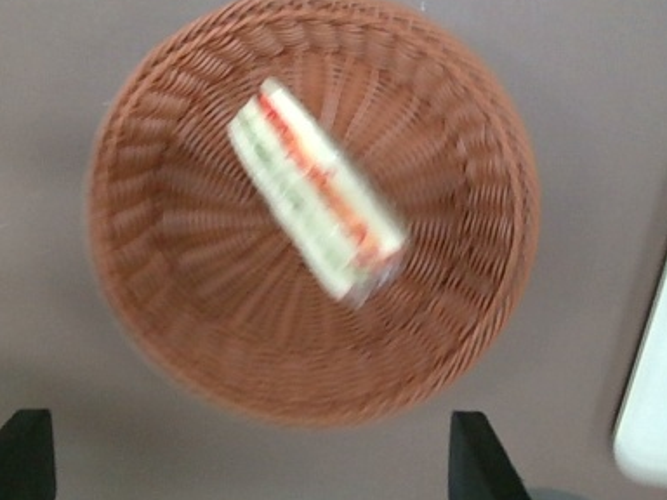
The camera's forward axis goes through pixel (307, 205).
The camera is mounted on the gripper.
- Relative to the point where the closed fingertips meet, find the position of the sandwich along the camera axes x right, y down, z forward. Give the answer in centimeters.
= (1.8, -6.1, 22.4)
